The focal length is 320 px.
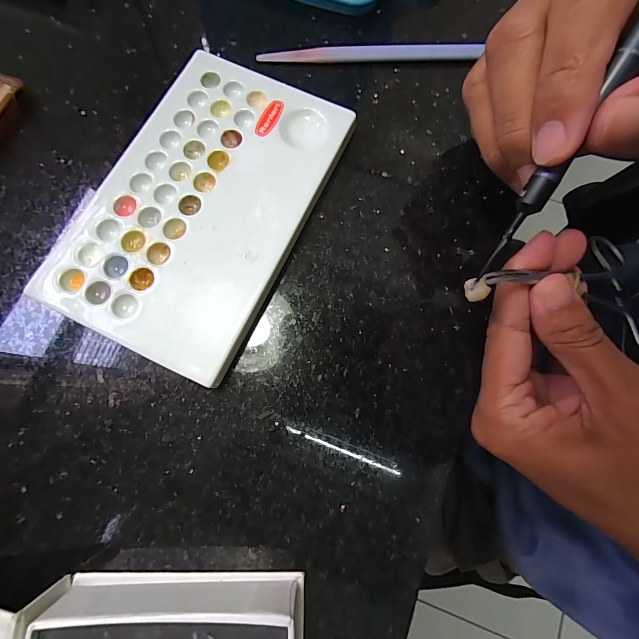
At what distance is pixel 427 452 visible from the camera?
0.457ft

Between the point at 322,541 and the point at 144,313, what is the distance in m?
0.121

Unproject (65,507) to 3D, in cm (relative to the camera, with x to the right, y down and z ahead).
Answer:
(-10.3, 7.6, 13.1)

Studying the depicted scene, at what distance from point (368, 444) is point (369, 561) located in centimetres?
4.4

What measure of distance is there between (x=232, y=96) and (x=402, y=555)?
9.03 inches

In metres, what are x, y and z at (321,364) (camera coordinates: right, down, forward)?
(0.001, 0.021, 0.148)

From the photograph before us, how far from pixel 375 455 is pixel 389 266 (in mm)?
88

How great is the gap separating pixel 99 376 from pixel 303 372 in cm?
9.1

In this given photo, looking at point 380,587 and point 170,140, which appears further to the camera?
point 170,140

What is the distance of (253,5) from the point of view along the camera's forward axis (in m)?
0.206

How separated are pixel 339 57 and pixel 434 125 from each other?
68 mm

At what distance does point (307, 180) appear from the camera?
159 mm

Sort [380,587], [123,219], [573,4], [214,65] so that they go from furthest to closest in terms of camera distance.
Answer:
[214,65], [123,219], [380,587], [573,4]

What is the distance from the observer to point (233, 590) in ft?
0.395

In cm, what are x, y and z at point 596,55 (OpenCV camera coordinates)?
(7.4, -7.1, 8.7)

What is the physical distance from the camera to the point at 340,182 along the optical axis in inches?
6.68

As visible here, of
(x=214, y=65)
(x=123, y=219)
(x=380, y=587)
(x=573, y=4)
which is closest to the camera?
(x=573, y=4)

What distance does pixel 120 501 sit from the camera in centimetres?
13.2

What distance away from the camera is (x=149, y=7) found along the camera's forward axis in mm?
194

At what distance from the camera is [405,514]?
13.4 cm

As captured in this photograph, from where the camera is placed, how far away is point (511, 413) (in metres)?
0.130

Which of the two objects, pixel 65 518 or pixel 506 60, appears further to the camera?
pixel 65 518
